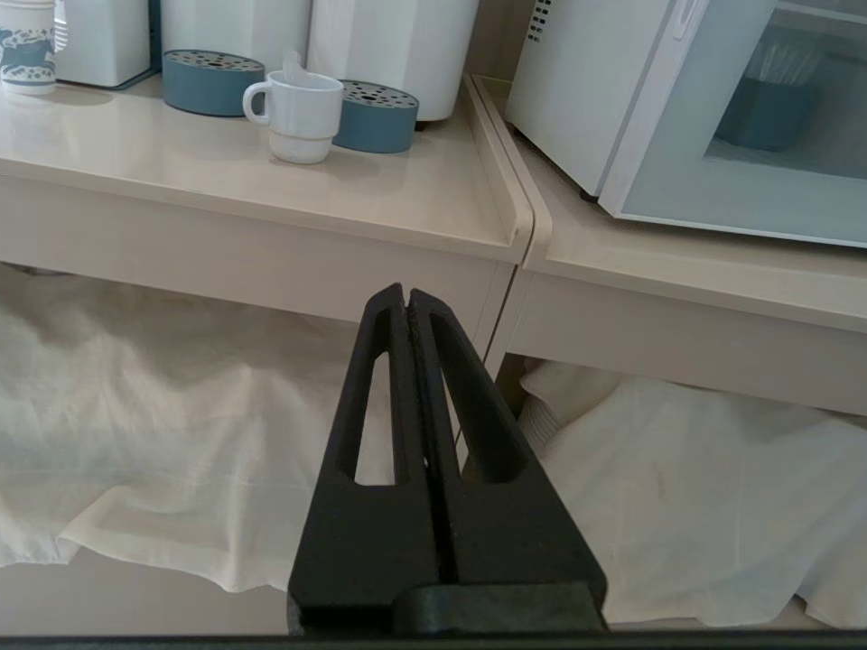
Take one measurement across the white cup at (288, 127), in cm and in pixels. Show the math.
Actual size ≈ 6.9 cm
Opposite edges: (285, 160), (294, 85)
Size in pixels = √((294 - 285)² + (160 - 85)²) = 76 px
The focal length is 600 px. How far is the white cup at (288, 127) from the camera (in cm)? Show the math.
Depth = focal length · actual size / size in pixels = 600 · 6.9 / 76 = 54.5 cm
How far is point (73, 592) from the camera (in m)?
0.846
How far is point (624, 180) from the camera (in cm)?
55.3
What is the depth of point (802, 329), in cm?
50.9
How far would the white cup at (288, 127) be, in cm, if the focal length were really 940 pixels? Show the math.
Depth = focal length · actual size / size in pixels = 940 · 6.9 / 76 = 85.3 cm
